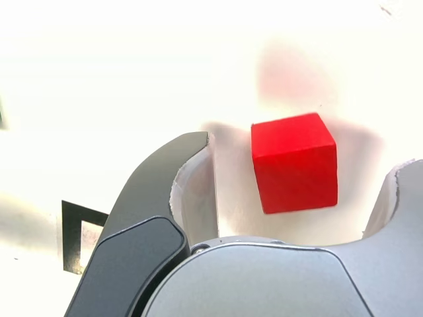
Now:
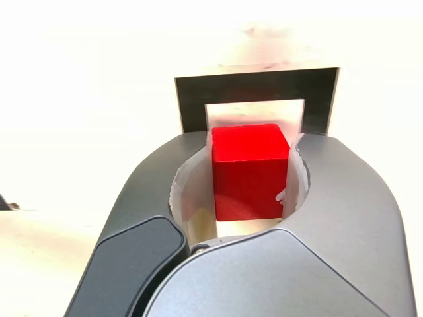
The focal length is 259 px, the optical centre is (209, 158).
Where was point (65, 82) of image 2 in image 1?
out of view
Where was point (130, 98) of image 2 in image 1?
[22, 184]
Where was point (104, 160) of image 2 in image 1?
out of view
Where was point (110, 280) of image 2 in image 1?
on the gripper
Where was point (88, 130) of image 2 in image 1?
out of view
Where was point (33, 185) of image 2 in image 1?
out of view
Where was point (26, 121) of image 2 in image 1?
out of view
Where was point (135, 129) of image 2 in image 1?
[23, 201]
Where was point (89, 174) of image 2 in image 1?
out of view
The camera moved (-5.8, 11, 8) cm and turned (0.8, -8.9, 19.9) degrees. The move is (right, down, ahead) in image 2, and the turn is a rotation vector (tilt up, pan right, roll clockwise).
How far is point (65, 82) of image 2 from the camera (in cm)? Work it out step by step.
In image 1: out of view, so can't triangulate
Estimated depth ≈ 15.8 cm
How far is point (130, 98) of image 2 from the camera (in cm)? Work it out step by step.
In image 1: (22, 184)
Lens distortion: small
Without the rotation = (22, 184) rotated by (-0.8, 8.9, -19.9) degrees = (95, 236)
Parallax in y = 236 - 98 = 138 px
Pixels from centre = 236 - 158 = 78 px
Depth = (focal length * move down - pixels from centre * move ahead) / parallax = (259 * 11 - 78 * 8) / 138 = (2849 - 624) / 138 = 2225 / 138 = 16.1 cm
